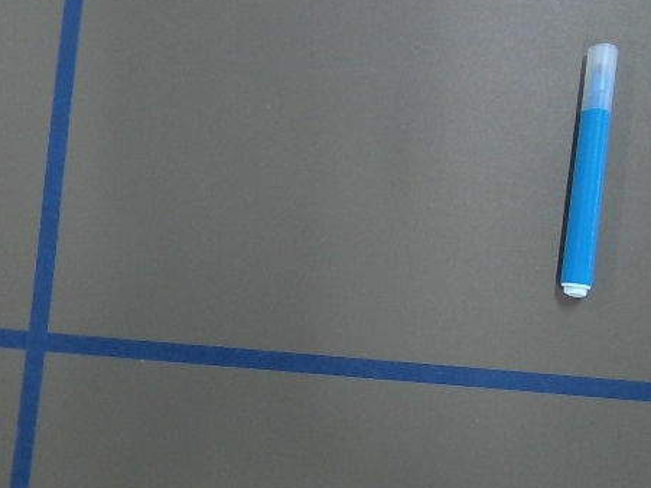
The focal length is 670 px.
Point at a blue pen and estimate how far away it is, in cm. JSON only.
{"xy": [579, 262], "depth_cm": 34.1}
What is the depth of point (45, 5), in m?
0.368
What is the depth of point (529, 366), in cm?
34.8
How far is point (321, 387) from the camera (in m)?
0.349
